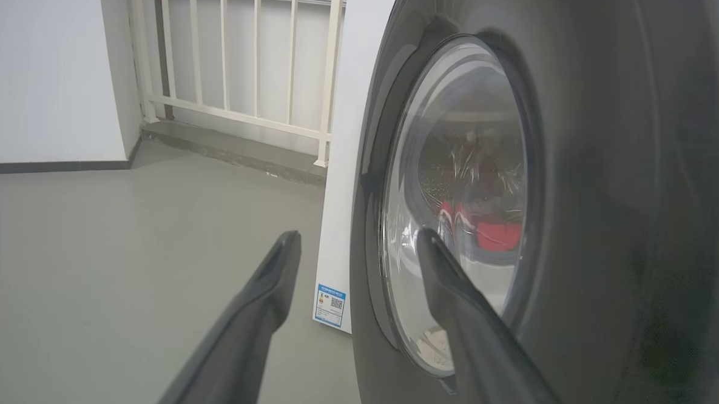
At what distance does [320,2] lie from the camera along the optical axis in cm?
114.3

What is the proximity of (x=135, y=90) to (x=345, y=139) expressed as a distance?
136.4cm

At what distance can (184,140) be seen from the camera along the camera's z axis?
140.2 centimetres

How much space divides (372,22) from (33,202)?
1342 mm

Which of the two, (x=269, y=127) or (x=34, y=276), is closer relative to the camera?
(x=34, y=276)

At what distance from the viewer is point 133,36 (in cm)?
126.9

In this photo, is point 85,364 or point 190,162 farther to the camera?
point 190,162

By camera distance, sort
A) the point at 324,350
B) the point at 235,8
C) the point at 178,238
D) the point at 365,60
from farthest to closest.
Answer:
the point at 235,8 > the point at 178,238 > the point at 324,350 > the point at 365,60

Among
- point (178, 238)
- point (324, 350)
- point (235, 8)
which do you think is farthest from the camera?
point (235, 8)

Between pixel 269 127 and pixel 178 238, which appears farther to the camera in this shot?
pixel 269 127

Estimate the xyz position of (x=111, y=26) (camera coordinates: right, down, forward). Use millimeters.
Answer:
(-992, -706, 1142)

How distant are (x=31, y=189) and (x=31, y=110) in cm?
33.0

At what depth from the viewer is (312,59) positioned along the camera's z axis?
1.236 metres

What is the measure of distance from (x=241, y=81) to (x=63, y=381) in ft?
3.958

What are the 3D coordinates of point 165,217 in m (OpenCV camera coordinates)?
(-0.690, 0.057, 1.033)

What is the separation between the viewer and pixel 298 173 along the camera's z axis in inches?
51.04

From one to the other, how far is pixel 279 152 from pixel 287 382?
3.393ft

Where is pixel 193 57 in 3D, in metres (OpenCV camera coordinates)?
(-0.744, -0.651, 1.319)

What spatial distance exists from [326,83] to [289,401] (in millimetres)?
1105

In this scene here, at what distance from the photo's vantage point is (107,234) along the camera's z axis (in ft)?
2.964

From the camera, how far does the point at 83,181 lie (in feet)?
3.916

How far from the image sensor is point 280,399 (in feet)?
1.793

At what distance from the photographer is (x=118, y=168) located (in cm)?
132.0
